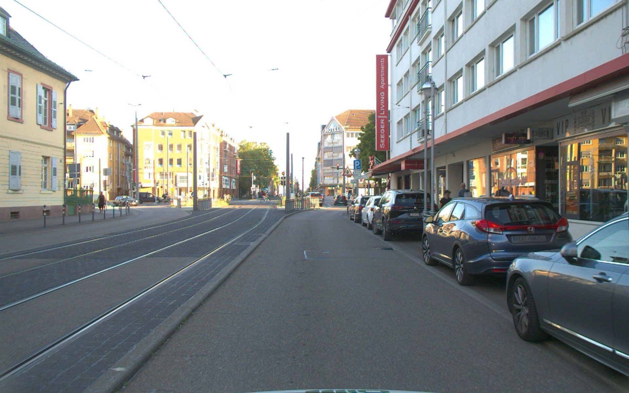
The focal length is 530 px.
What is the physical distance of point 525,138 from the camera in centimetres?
1597

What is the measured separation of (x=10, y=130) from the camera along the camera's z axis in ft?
94.1

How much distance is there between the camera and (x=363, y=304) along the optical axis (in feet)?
24.4

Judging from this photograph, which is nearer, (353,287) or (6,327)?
(6,327)

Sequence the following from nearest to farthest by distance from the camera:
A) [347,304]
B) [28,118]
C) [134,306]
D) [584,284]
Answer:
[584,284]
[134,306]
[347,304]
[28,118]

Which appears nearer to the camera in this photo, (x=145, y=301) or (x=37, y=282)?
(x=145, y=301)

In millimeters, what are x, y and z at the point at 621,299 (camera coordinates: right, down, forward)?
(2325, 779, 4075)

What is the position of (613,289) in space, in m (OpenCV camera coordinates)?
(2.32, 0.72, 4.18)

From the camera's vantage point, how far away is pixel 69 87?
35.2m

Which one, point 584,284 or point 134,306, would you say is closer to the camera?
point 584,284

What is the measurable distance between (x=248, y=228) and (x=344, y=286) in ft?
47.9

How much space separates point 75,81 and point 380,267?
102ft

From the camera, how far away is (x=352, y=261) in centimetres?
1246

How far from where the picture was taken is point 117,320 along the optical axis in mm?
6197

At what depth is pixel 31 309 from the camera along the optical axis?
6726mm

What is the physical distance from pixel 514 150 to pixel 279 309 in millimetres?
12928

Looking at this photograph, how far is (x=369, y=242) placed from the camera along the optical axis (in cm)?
1759

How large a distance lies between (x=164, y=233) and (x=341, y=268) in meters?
11.3

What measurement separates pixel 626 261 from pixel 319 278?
20.4 ft

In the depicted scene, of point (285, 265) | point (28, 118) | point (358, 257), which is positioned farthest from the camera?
point (28, 118)

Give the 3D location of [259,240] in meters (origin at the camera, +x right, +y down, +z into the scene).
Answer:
(-1.92, 1.44, 17.01)

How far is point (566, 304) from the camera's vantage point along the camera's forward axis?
4903mm

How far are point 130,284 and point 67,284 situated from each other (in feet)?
3.37
